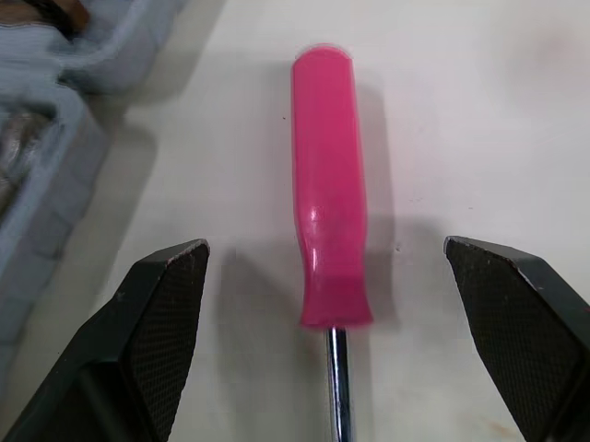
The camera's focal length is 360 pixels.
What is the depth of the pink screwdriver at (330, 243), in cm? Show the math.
Real size ~ 1.7 cm
Opposite edges: (300, 245), (364, 242)
Size in pixels = sqrt((364 - 300)**2 + (245 - 242)**2) = 64 px
Distance = focal length * real size / size in pixels = 360 * 1.7 / 64 = 9.6 cm
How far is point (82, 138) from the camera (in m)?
0.11
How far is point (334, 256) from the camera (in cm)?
9.3
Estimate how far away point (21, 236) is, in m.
0.10
